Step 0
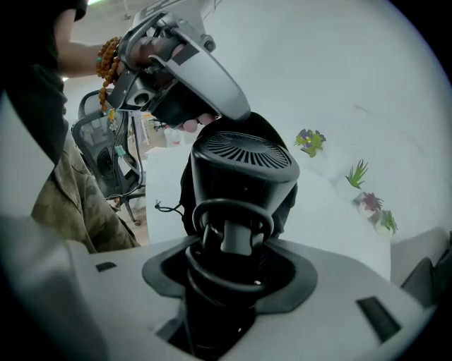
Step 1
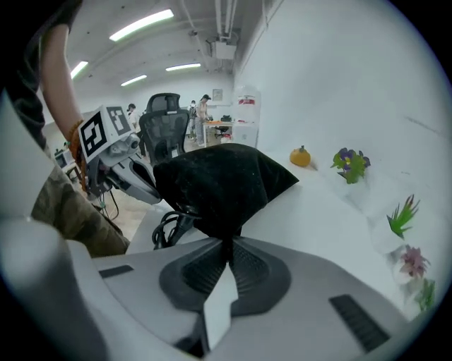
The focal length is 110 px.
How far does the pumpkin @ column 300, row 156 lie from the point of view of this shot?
41.3 centimetres
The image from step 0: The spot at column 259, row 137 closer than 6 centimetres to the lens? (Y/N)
N
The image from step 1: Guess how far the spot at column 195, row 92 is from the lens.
389.5 centimetres
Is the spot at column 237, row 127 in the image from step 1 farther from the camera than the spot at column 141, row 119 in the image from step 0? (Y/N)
N
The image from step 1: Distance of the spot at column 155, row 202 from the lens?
17.6 centimetres
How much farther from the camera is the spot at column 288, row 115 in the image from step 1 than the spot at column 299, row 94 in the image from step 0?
25.9 centimetres
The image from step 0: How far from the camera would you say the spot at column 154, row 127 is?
360.2 centimetres
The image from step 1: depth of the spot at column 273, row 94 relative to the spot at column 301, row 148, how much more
33.6 centimetres
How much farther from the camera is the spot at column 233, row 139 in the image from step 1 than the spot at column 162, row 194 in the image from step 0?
107.3 centimetres
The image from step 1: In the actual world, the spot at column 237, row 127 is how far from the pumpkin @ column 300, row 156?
97.3 centimetres
